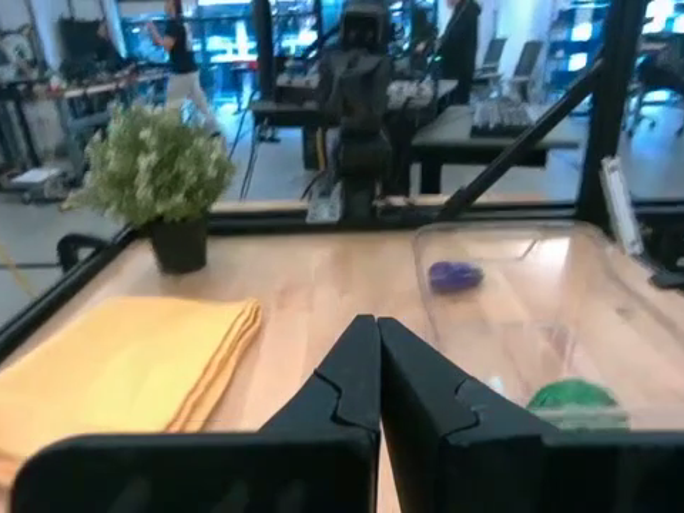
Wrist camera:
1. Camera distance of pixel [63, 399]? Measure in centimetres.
about 36.1 centimeters
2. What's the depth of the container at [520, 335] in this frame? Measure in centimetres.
about 45.6 centimeters
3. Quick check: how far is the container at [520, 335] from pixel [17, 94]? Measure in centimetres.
about 427.8 centimeters
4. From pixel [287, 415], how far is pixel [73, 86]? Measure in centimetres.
about 435.6 centimeters
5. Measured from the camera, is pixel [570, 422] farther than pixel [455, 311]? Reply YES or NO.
NO
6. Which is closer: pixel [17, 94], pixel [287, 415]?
pixel [287, 415]
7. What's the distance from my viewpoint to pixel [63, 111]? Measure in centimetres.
about 362.1 centimeters
